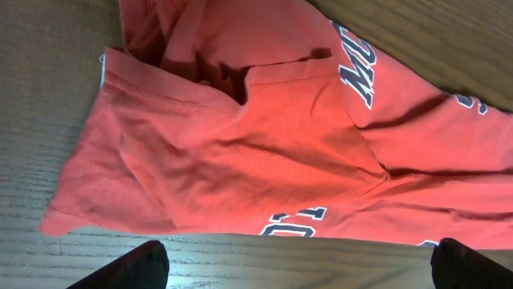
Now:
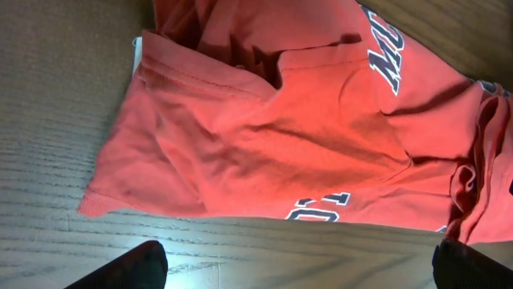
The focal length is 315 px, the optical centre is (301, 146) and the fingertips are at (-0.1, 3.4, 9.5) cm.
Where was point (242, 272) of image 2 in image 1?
out of view
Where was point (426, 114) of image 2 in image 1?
[401, 127]
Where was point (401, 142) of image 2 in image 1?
[376, 156]
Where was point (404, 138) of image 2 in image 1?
[379, 152]
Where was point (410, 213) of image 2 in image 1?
[389, 227]
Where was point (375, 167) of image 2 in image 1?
[350, 181]
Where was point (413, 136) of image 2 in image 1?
[388, 150]
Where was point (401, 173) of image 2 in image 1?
[378, 187]
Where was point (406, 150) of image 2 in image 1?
[382, 163]
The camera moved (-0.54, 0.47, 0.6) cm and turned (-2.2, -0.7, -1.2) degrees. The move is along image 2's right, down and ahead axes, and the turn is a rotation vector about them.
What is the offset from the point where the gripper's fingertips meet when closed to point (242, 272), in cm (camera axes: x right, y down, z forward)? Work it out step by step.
Same point in image 1: out of view, so can't triangulate
Estimated depth ≈ 24.9 cm
Right of the camera = (x - centre x) × depth / focal length = (242 - 301) × 24.9 / 315 = -4.7 cm
Down from the camera = (y - centre y) × depth / focal length = (272 - 146) × 24.9 / 315 = 10.0 cm
Offset = (right, down, depth) - fingertips = (-4.7, 10.0, 24.9) - (-0.1, 3.4, 9.5) = (-4.6, 6.6, 15.4) cm
Would the fingertips close on that exact spot? no
